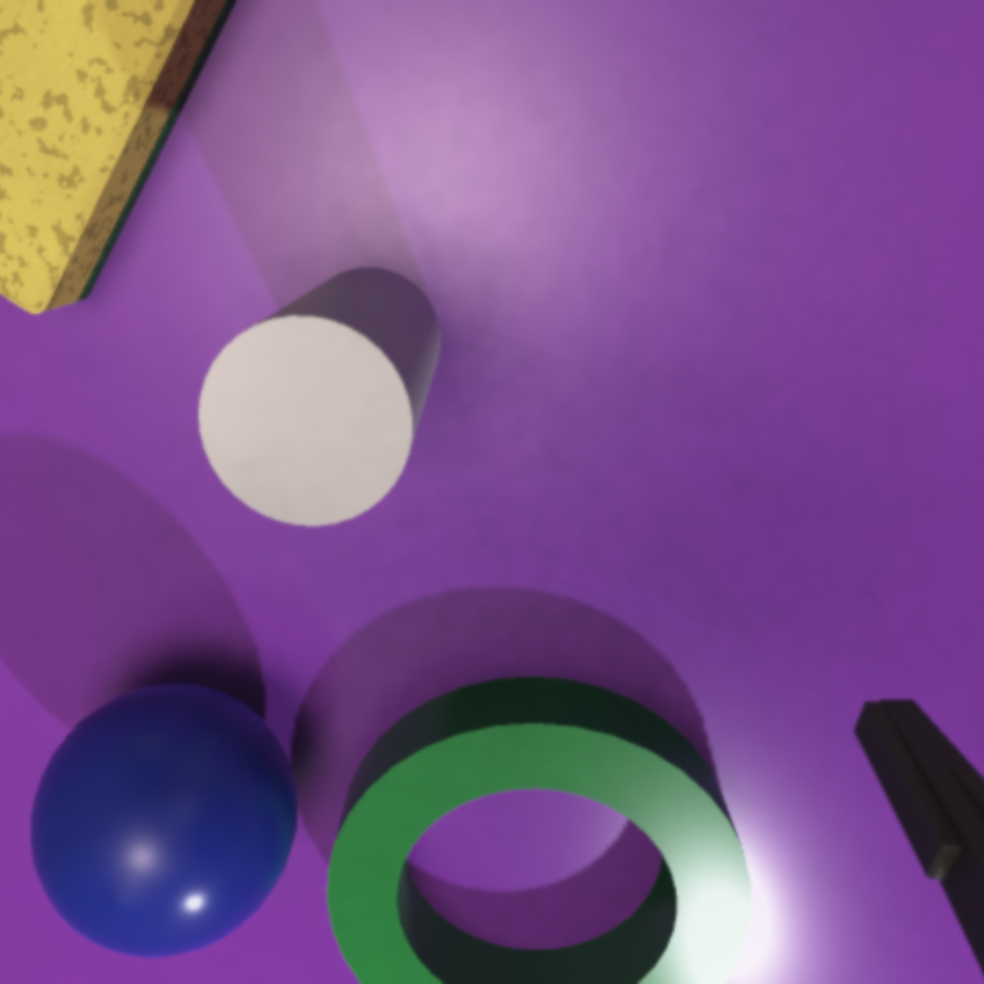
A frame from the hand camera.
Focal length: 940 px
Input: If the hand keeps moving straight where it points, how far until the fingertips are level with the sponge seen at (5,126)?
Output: 0.138 meters
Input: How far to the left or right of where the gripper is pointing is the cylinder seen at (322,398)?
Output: left 0.014 meters
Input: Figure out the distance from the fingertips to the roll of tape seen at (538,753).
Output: 0.151 meters
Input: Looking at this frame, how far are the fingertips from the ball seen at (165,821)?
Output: 0.137 meters
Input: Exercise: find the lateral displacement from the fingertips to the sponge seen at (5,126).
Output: left 0.086 meters
